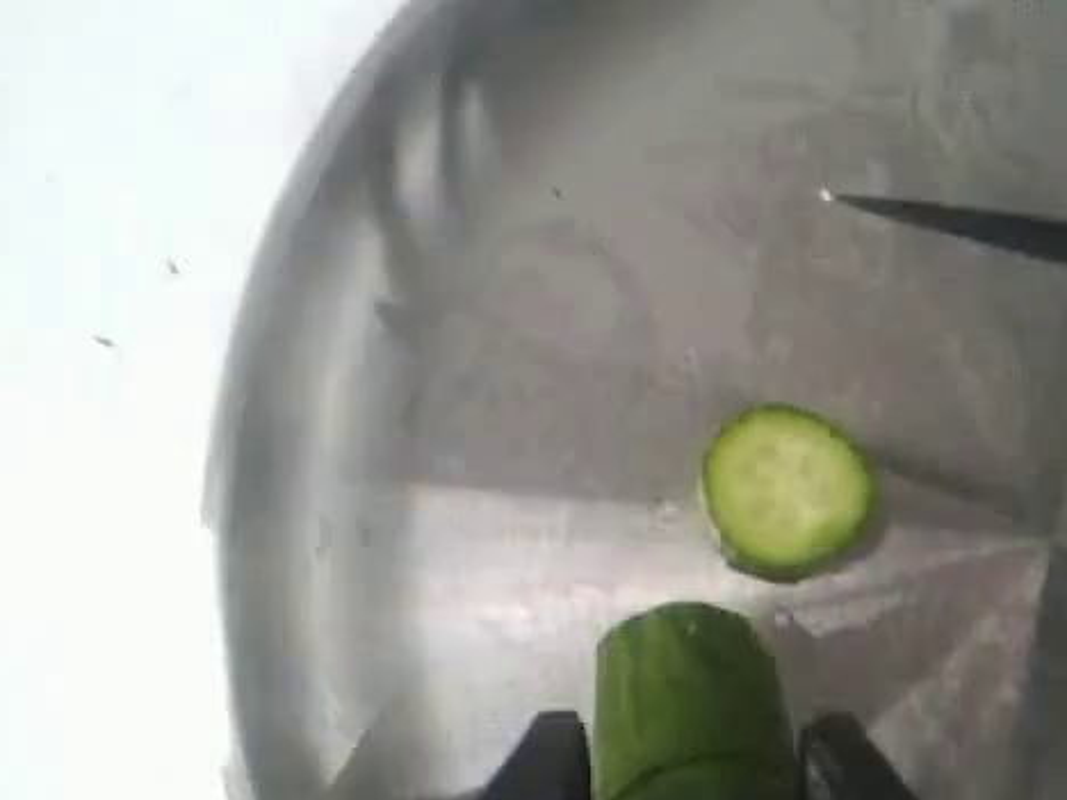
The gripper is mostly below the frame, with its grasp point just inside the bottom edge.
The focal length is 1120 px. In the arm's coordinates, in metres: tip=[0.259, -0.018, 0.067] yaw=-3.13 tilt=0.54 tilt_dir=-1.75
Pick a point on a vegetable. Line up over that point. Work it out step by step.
Vegetable: pixel (691, 798)
Spot straight below the gripper: (695, 795)
Offset right in the image ~ -0.003 m
Offset up in the image ~ 0.001 m
Image right, in the arm's axes = (cos(yaw), sin(yaw)) = (cos(-3.13), sin(-3.13)) = (-1.000, -0.012)
Image up, in the arm's axes = (-sin(yaw), cos(yaw)) = (0.012, -1.000)
Move = offset right * image right + offset up * image up = -0.003 * (-1.000, -0.012) + 0.001 * (0.012, -1.000) = (0.003, -0.001) m
Target = tip + move = (0.259, -0.018) + (0.003, -0.001) = (0.262, -0.019) m
Length of the move = sqrt(0.003**2 + (-0.001)**2) = 0.003 m
Already lined up (within 0.02 m)? 0.003 < 0.02, so yes
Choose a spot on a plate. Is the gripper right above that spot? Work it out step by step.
Plate: pixel (411, 343)
Spot straight below the gripper: (695, 795)
Offset right in the image ~ -0.039 m
Offset up in the image ~ 0.066 m
Image right, in the arm's axes = (cos(yaw), sin(yaw)) = (cos(-3.13), sin(-3.13)) = (-1.000, -0.012)
Image up, in the arm's axes = (-sin(yaw), cos(yaw)) = (0.012, -1.000)
Move = offset right * image right + offset up * image up = -0.039 * (-1.000, -0.012) + 0.066 * (0.012, -1.000) = (0.040, -0.066) m
Target = tip + move = (0.259, -0.018) + (0.040, -0.066) = (0.299, -0.084) m
Length of the move = sqrt(0.040**2 + (-0.066)**2) = 0.077 m
Lined up (within 0.02 m)? 0.077 >= 0.02, so no
